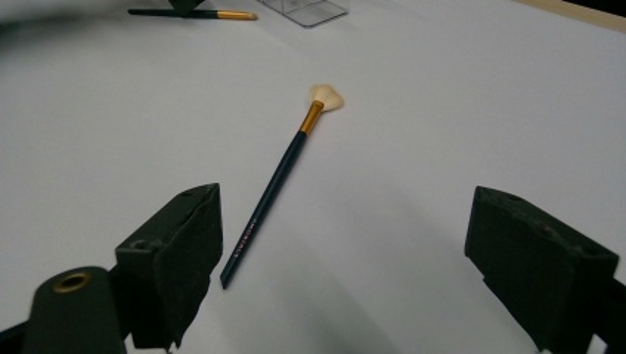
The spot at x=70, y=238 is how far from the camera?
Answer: 17.6 cm
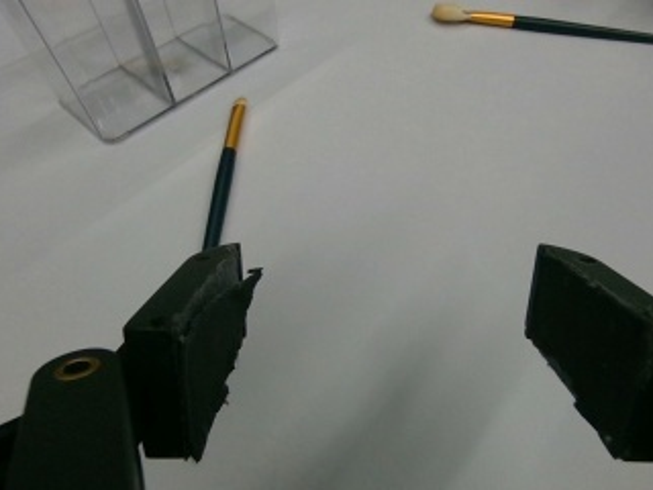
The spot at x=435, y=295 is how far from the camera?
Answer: 18.9 cm
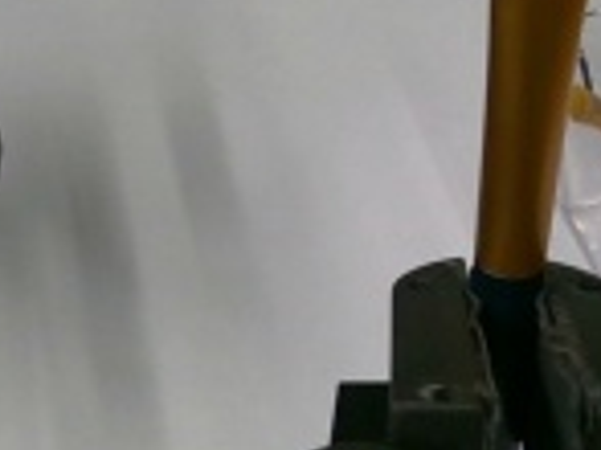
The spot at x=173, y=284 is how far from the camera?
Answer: 36.4 cm
